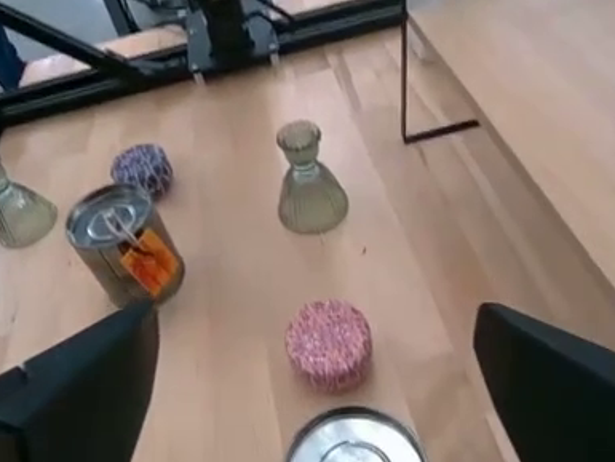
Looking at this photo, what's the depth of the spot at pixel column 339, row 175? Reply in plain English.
Around 54.2 cm.

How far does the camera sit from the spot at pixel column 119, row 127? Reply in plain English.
66.8 cm.

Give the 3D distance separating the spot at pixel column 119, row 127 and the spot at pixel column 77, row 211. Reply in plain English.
Roughly 27.5 cm.

